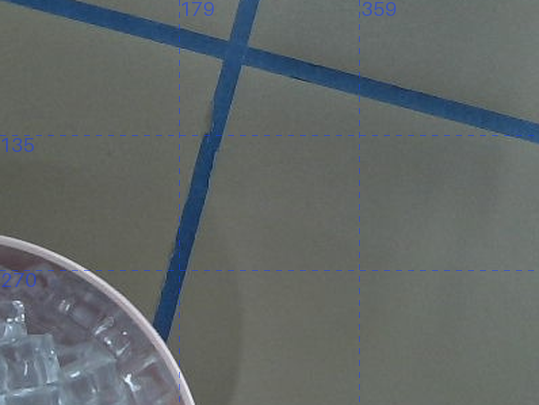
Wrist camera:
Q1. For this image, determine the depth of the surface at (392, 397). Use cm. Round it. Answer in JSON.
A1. {"value_cm": 34}

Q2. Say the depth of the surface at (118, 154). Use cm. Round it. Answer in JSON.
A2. {"value_cm": 33}

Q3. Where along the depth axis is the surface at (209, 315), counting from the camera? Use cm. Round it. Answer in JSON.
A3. {"value_cm": 33}

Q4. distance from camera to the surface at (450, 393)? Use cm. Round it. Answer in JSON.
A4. {"value_cm": 34}

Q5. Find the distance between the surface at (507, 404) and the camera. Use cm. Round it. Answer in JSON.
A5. {"value_cm": 34}

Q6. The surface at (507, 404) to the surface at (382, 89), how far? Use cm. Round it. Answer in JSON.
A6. {"value_cm": 18}

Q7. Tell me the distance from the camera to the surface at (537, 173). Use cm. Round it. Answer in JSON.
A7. {"value_cm": 34}

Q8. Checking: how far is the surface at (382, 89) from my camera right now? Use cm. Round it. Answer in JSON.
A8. {"value_cm": 34}

